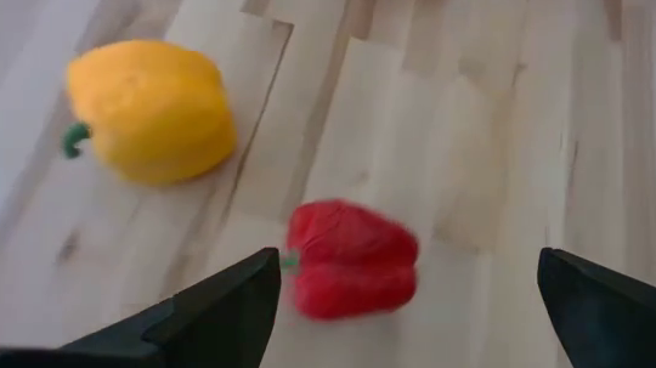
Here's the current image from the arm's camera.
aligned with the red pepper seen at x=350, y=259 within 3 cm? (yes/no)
no
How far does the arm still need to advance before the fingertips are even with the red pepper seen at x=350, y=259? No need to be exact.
Roughly 7 cm ahead of the tips.
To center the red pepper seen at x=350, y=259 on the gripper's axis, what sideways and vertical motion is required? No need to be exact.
Shift 2 cm left and 4 cm down.
